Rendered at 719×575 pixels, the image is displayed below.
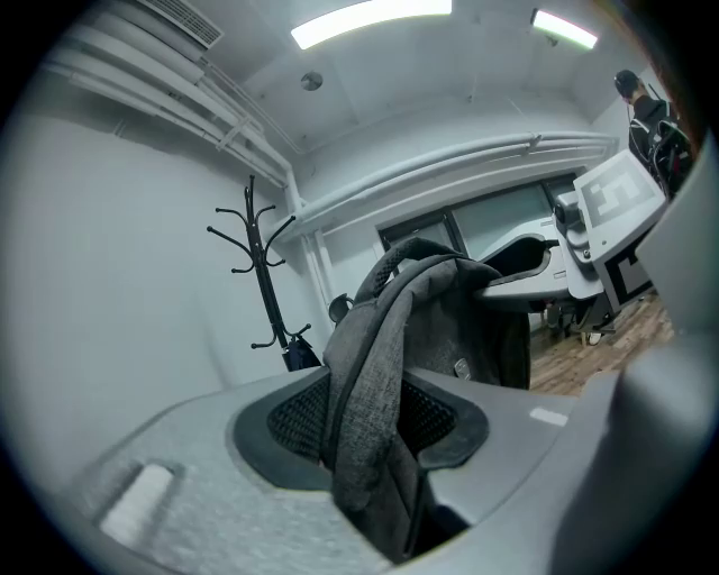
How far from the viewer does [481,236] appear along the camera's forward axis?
6.349 feet

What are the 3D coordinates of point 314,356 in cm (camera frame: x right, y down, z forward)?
(-20.4, 32.2, 71.5)

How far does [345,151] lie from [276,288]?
1.916m

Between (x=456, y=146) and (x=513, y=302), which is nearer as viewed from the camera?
(x=513, y=302)

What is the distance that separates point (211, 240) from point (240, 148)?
3.125 ft

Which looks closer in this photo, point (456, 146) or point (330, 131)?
point (456, 146)

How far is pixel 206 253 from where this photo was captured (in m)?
1.046

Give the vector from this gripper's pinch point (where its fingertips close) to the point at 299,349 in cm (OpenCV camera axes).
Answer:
(-26.4, 22.3, 56.6)

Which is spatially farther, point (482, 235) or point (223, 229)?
point (482, 235)

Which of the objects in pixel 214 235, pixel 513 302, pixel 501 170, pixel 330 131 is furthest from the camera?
pixel 330 131

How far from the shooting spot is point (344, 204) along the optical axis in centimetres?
165.8

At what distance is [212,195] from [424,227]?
7.916 ft

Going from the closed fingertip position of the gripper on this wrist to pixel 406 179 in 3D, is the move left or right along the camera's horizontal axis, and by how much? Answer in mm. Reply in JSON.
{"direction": "right", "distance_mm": 447}

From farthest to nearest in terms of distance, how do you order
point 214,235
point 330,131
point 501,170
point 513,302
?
point 330,131
point 501,170
point 214,235
point 513,302

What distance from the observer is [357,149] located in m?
1.811

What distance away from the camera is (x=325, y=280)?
6.547ft

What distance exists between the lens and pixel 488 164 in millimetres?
1575

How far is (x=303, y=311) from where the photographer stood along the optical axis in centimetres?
210.3

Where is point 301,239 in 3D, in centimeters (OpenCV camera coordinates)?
(-71.4, -56.4, 199.7)

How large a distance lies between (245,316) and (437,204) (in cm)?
239.2

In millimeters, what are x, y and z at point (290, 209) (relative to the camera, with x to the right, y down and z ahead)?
(-832, -918, 1865)

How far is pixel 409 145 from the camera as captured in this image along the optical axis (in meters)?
1.652

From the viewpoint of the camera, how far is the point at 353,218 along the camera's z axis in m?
2.074

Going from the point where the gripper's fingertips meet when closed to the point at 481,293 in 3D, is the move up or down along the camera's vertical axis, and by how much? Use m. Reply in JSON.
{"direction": "up", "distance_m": 0.045}

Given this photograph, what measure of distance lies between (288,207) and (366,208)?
38.95 inches

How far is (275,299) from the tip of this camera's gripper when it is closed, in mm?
681

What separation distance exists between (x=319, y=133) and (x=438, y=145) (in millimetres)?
1587
